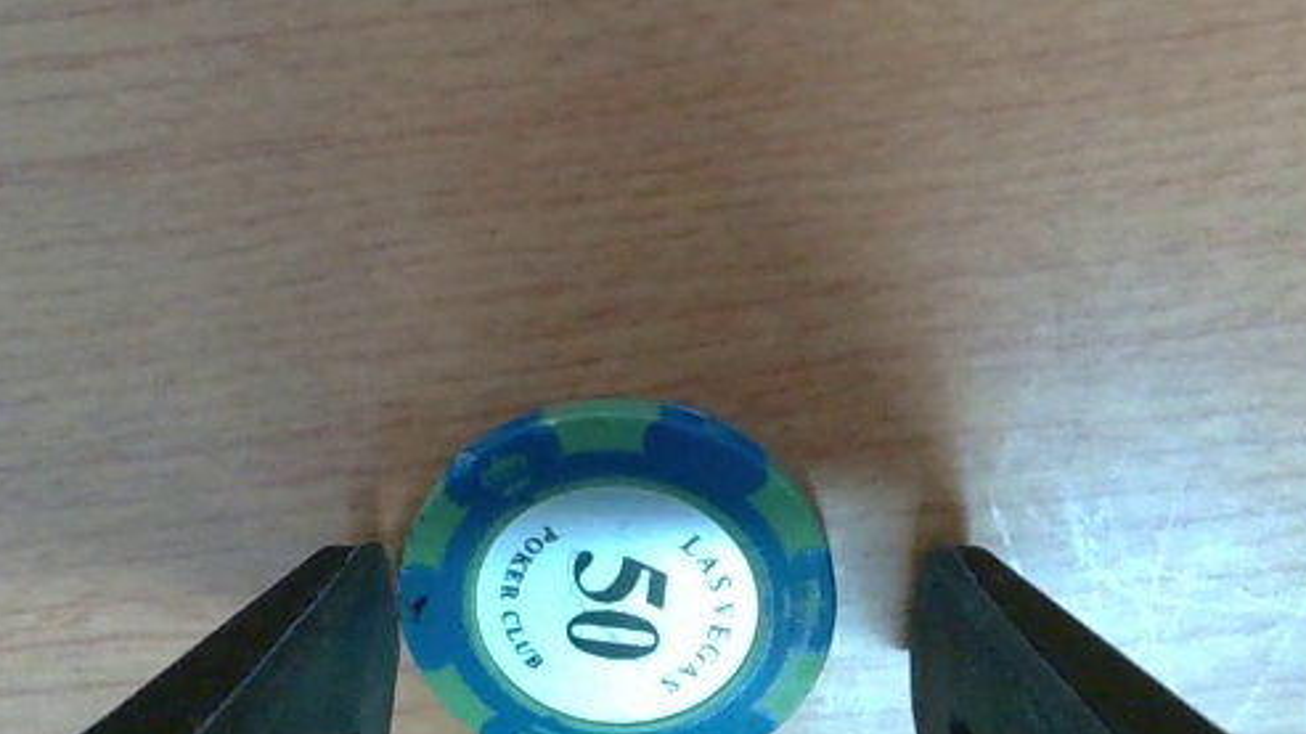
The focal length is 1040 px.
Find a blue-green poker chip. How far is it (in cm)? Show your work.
Location: (618, 573)
Edges: (401, 590), (835, 590)
Size in the image = 835 − 401 = 434 px
Physical size ≈ 3.9 cm
Depth = focal length × physical size / size in the image = 1040 × 3.9 / 434 = 9.3 cm
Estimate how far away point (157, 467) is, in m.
0.10
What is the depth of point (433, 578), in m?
0.09
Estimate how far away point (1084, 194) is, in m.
0.08
